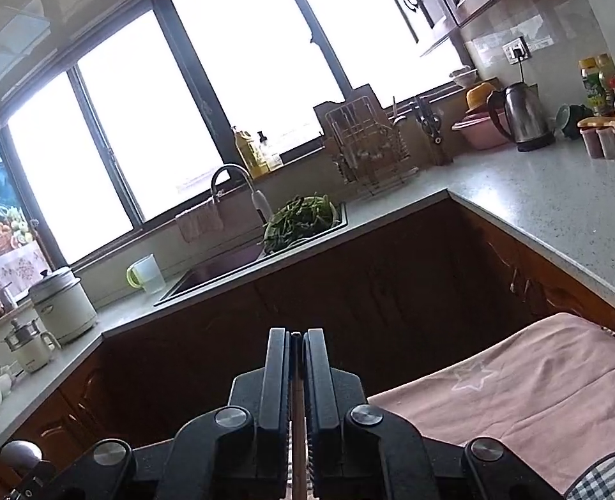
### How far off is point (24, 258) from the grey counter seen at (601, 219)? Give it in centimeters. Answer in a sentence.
My estimate is 257 cm.

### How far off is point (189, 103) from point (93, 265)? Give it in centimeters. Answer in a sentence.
My estimate is 105 cm.

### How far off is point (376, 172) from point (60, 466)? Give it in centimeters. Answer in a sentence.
My estimate is 161 cm.

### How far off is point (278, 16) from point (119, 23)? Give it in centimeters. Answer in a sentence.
My estimate is 91 cm.

